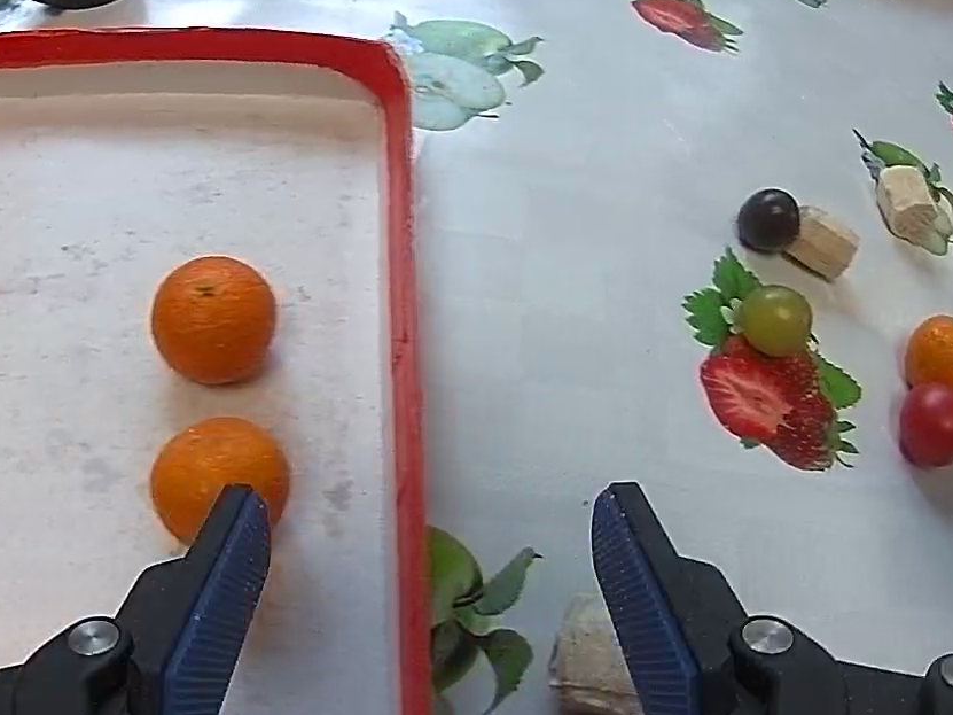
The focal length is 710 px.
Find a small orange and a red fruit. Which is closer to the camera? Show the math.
Small orange: pixel (212, 305), depth ≈ 18.1 cm
Red fruit: pixel (766, 398), depth ≈ 23.0 cm
Compare the depths: 18.1 < 23.0
Answer: small orange
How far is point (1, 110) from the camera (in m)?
0.257
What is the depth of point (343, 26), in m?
0.321
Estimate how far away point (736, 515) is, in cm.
20.1
